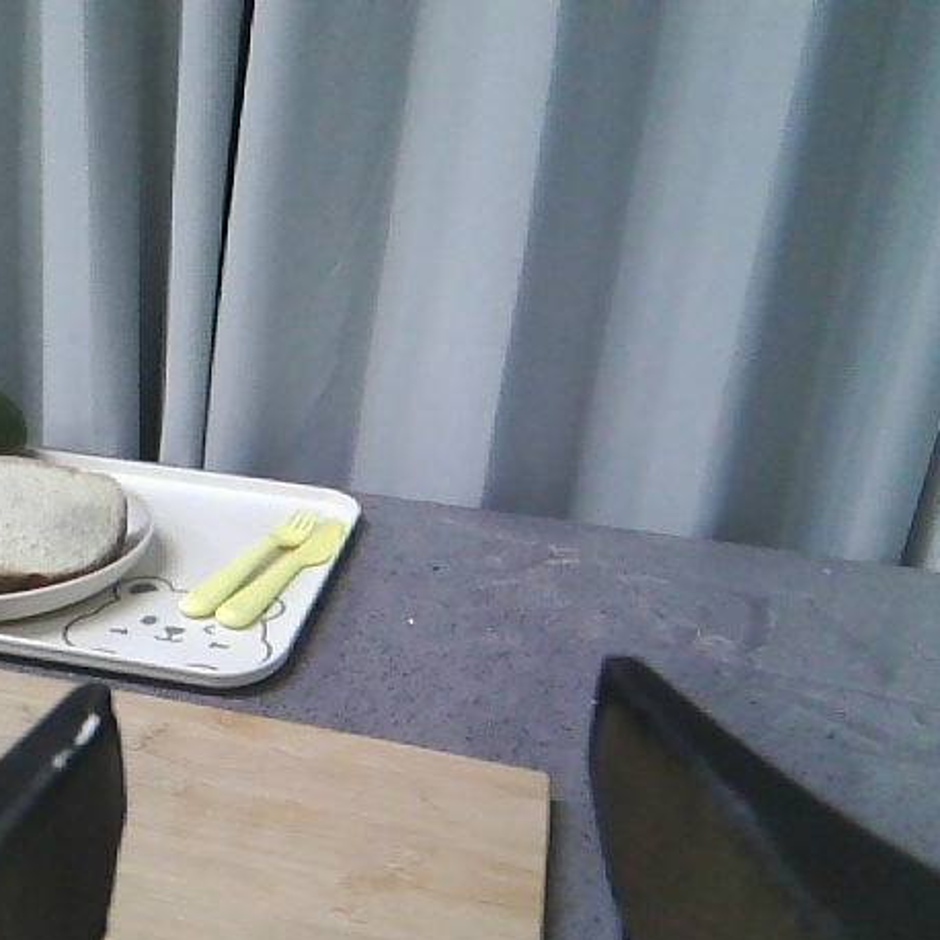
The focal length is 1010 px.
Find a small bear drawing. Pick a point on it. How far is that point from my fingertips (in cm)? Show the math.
Where the fingertips would meet: at (370, 746), depth ~ 11.7 cm
Small bear drawing: at (138, 616), depth ~ 57.5 cm
Forward = object depth - fingertip depth = 57.5 - 11.7 = 45.8 cm
Right of the fingertips ~ -12.0 cm
Down from the fingertips ~ 5.2 cm
Straight-line distance = sqrt(forward**2 + right**2 + down**2) = sqrt(45.8**2 + (-12.0)**2 + 5.2**2) = 47.6 cm
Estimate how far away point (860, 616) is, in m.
0.641
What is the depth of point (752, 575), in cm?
68.9
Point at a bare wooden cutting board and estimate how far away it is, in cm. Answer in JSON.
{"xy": [294, 852], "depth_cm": 38.8}
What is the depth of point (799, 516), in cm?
77.6
